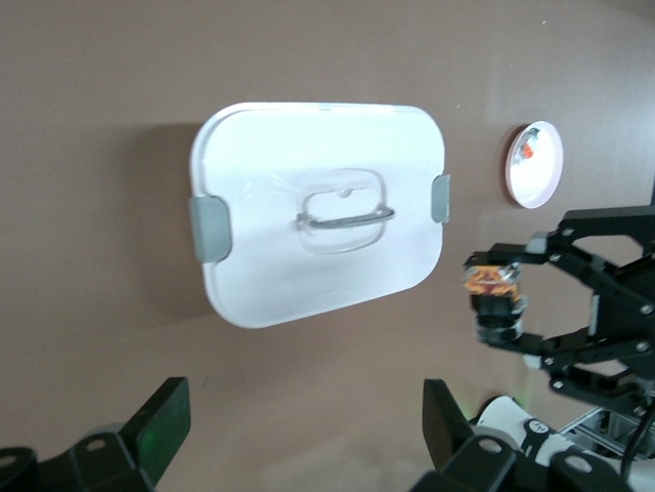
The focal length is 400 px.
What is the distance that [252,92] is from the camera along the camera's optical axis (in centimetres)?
53.7

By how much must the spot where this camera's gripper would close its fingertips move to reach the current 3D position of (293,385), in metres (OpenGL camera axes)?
(-0.052, -0.164, -0.498)

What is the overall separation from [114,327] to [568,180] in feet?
3.326

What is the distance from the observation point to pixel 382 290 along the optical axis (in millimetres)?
526

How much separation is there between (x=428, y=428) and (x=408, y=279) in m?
0.411

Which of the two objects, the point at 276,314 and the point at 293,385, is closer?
the point at 276,314

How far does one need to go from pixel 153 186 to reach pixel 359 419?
1.819 ft

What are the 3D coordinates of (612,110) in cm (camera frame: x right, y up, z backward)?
(72.5, 36.0, -101.1)

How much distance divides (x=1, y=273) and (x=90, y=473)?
461 millimetres

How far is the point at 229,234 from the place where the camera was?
39.9 cm

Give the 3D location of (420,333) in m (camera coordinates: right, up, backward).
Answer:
(0.179, -0.167, -0.795)

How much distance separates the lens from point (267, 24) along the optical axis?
530mm

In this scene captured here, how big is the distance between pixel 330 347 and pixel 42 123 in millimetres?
508

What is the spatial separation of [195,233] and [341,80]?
354mm

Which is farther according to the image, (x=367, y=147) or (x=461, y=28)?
(x=461, y=28)

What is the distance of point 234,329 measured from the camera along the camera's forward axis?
59.0 cm

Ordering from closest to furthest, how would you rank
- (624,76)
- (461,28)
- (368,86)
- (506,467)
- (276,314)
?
(506,467)
(276,314)
(368,86)
(461,28)
(624,76)

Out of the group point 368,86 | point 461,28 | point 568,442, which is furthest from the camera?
point 568,442

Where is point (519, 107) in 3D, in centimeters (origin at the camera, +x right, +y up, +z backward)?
(39.3, 29.9, -82.1)

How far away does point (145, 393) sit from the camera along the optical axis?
540 mm

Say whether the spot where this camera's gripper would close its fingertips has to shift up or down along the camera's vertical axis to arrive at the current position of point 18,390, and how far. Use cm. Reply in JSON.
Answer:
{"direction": "down", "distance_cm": 10.2}

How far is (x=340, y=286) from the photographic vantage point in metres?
0.487

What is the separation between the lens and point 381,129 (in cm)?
47.2

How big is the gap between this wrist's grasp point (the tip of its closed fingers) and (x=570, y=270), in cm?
26.3

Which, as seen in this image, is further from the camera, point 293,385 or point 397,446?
point 397,446

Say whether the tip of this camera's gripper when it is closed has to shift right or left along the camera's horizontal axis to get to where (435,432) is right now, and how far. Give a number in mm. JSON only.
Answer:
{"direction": "right", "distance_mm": 45}

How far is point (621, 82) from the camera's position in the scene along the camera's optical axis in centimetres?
100.6
